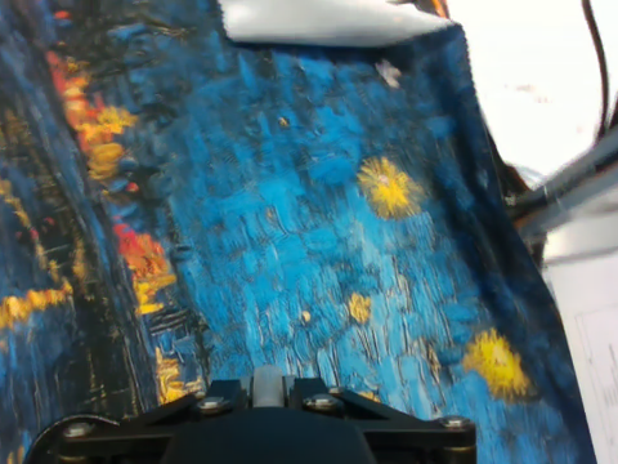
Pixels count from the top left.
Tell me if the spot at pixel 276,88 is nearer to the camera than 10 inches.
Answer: no
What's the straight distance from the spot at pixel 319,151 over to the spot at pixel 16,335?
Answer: 12.1 inches
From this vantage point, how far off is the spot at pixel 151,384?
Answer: The spot at pixel 151,384 sits about 18.9 inches away.
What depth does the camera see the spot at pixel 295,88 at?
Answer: Approximately 21.8 inches.
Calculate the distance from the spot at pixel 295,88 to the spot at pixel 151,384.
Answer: I get 11.7 inches.
